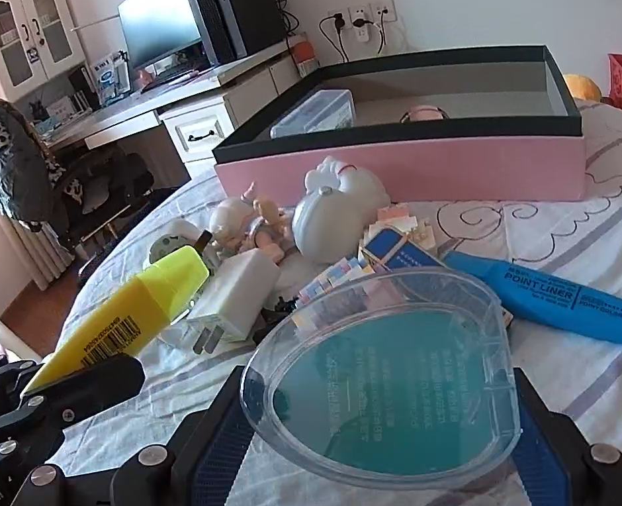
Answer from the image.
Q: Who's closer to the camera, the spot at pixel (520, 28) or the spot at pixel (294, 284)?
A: the spot at pixel (294, 284)
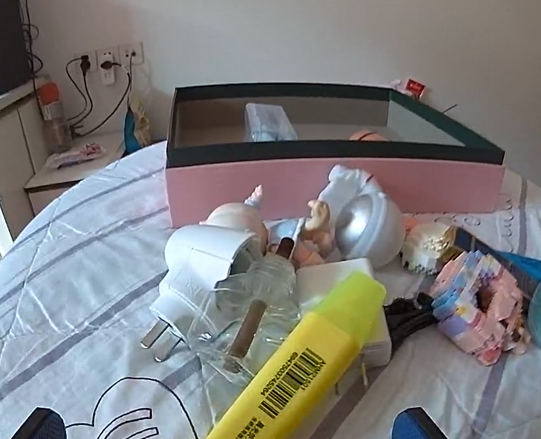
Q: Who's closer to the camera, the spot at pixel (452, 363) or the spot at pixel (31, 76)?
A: the spot at pixel (452, 363)
